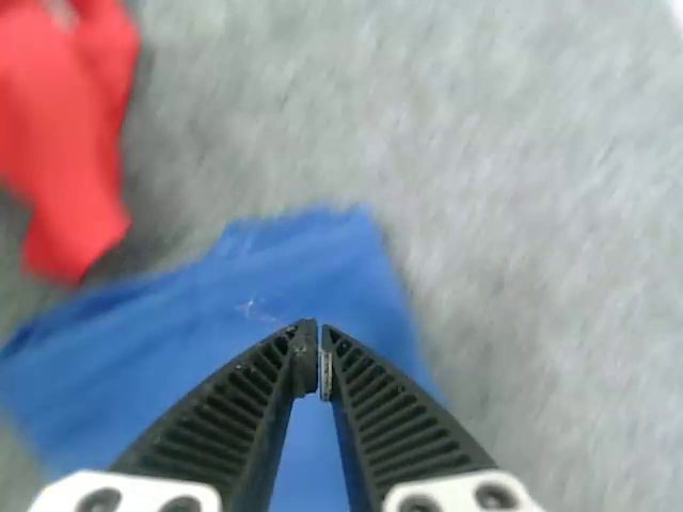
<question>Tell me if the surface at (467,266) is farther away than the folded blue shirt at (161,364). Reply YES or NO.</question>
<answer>YES</answer>
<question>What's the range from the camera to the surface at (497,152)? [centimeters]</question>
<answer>23.2 centimeters</answer>
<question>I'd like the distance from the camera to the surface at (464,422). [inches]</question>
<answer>9.0 inches</answer>
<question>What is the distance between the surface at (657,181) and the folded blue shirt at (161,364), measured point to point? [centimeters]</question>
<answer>26.0 centimeters</answer>
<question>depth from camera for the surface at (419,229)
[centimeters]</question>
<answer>22.2 centimeters</answer>
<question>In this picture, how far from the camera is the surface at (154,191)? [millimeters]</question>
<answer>194 millimeters</answer>
